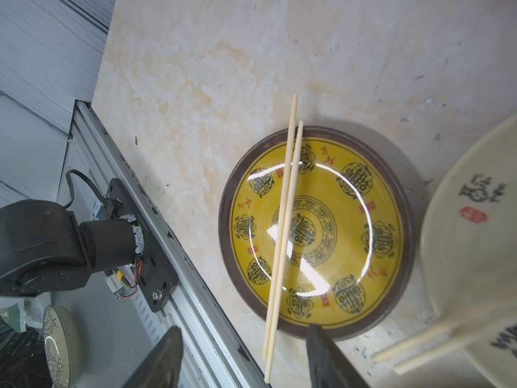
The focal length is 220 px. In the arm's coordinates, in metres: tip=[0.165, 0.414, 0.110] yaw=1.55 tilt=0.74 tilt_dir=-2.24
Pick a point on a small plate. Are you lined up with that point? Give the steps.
Small plate: at (350, 260)
Where the gripper would land if it went straight down: (318, 270)
Offset right in the picture ≈ 0.023 m
Offset up in the picture ≈ 0.011 m
Picture right, in the arm's axes = (cos(yaw), sin(yaw)) = (cos(1.55), sin(1.55)) = (0.021, 1.000)
Picture up, in the arm's axes = (-sin(yaw), cos(yaw)) = (-1.000, 0.021)
Move = offset right * picture right + offset up * picture up = 0.023 * (0.021, 1.000) + 0.011 * (-1.000, 0.021) = (-0.011, 0.023) m
Target = tip + move = (0.165, 0.414) + (-0.011, 0.023) = (0.154, 0.437) m
Length of the move = sqrt((-0.011)^2 + 0.023^2) = 0.025 m
Lined up (within 0.02 m)? 0.025 >= 0.02, so no
